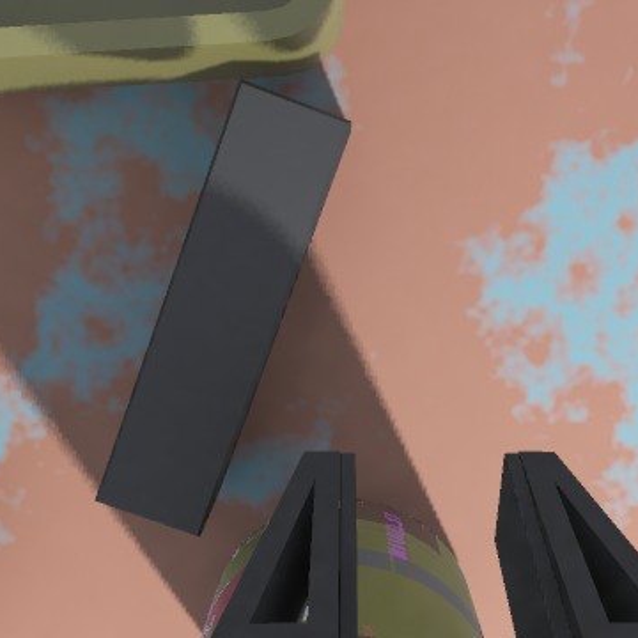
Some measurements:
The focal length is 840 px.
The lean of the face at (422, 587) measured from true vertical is 0°.
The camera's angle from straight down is 9°.
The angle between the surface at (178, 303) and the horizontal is 1°.
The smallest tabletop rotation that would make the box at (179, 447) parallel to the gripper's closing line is 70°.
